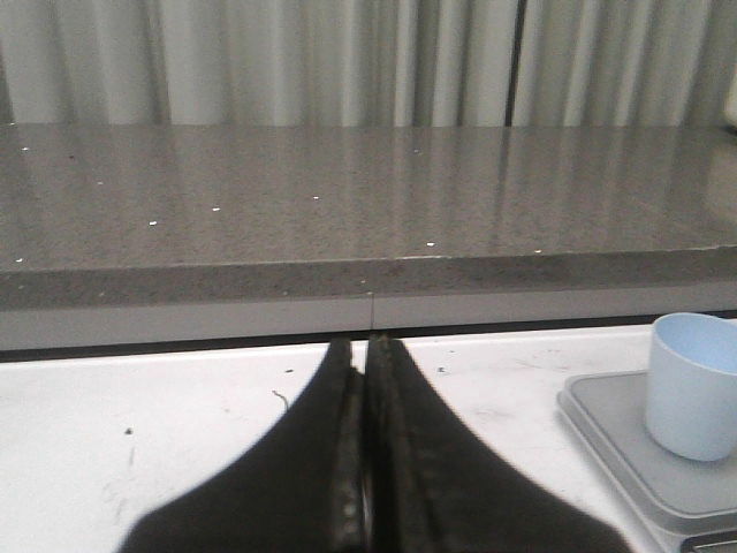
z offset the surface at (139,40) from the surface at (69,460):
637 millimetres
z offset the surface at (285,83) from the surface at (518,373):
558 millimetres
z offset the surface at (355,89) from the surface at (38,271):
621 millimetres
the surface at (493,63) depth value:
1153 millimetres
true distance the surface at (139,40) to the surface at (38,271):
706 millimetres
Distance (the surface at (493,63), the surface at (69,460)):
1020 millimetres
